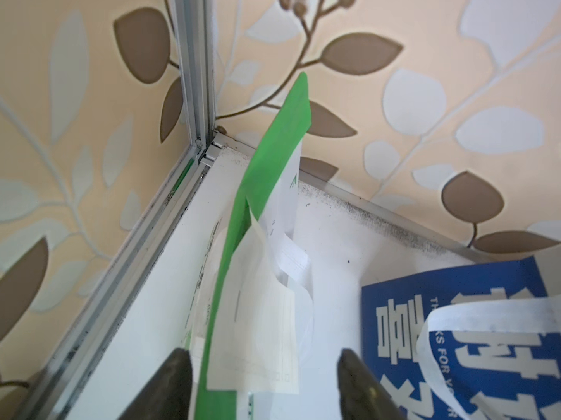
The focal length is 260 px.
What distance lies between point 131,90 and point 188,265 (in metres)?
0.21

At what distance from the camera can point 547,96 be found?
0.889ft

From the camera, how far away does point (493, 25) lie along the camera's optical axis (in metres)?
0.24

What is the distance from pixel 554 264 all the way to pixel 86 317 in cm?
49.6

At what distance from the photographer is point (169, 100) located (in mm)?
350

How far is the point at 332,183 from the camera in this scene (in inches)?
18.63

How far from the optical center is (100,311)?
32.0 centimetres

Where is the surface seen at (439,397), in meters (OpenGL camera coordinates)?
(0.149, -0.166, -0.251)

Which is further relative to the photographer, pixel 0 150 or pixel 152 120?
pixel 152 120

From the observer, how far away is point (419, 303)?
0.30 m

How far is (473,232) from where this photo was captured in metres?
0.45

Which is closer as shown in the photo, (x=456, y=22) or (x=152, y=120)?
(x=456, y=22)

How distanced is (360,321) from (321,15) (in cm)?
35.7

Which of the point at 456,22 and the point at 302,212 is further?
the point at 302,212

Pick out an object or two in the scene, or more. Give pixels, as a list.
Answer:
- cream paper receipt slip (256, 326)

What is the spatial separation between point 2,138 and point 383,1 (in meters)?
0.33

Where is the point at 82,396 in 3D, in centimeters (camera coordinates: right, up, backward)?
(-21.6, -19.1, -26.4)

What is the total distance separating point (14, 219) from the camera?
195 mm
